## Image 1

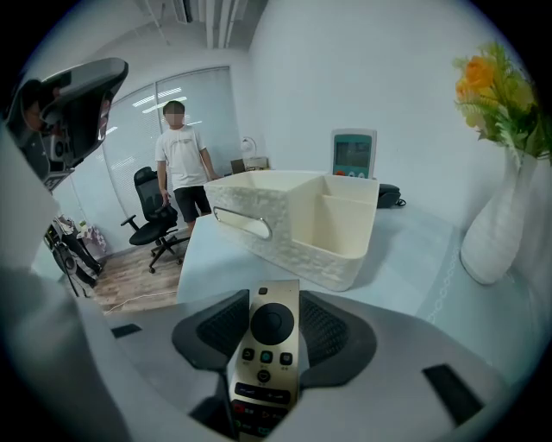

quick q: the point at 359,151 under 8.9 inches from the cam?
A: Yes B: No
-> A: Yes
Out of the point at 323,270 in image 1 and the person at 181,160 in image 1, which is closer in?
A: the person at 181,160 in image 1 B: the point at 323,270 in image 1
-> B: the point at 323,270 in image 1
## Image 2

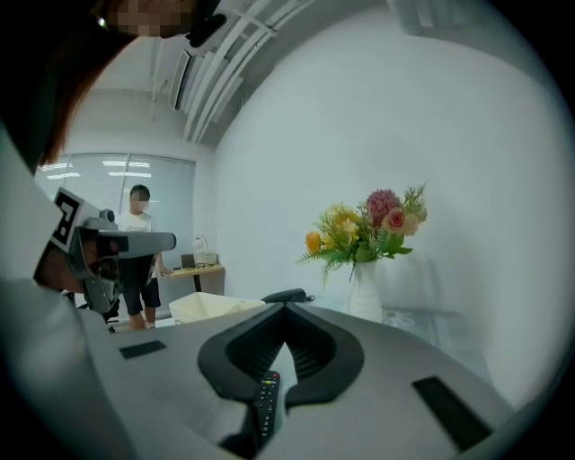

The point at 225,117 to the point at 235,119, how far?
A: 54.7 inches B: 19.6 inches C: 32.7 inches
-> C: 32.7 inches
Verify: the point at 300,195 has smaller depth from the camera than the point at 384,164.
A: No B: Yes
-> A: No
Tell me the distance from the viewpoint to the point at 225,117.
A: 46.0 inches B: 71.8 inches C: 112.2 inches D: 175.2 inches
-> B: 71.8 inches
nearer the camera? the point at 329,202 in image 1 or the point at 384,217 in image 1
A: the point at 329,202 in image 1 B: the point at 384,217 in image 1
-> A: the point at 329,202 in image 1
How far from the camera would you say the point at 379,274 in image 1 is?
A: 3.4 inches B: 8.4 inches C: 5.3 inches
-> C: 5.3 inches
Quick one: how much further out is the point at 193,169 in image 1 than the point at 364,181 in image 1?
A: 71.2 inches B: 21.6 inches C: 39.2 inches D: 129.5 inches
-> C: 39.2 inches
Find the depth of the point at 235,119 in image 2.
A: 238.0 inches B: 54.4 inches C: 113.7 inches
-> B: 54.4 inches
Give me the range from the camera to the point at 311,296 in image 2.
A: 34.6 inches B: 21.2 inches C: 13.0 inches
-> B: 21.2 inches
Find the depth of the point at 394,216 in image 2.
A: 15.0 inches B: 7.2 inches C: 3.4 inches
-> B: 7.2 inches
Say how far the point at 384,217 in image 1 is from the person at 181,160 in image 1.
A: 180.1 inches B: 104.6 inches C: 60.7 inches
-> C: 60.7 inches
